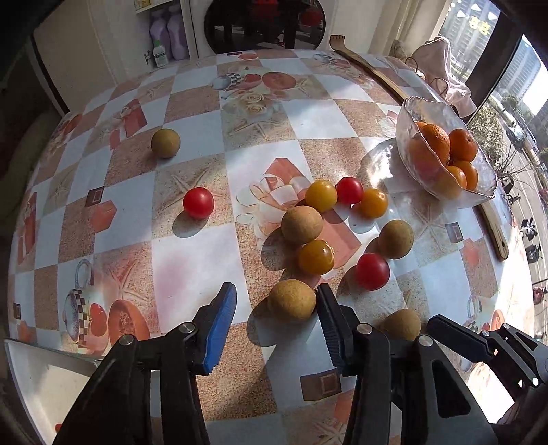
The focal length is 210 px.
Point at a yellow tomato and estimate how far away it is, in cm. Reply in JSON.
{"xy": [315, 256], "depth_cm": 11.8}
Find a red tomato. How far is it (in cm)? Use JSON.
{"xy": [372, 271], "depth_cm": 11.7}
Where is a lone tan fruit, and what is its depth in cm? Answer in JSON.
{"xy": [165, 143], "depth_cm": 14.6}
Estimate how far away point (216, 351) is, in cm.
7.4
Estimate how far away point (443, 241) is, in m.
0.144
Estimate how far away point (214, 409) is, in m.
0.096
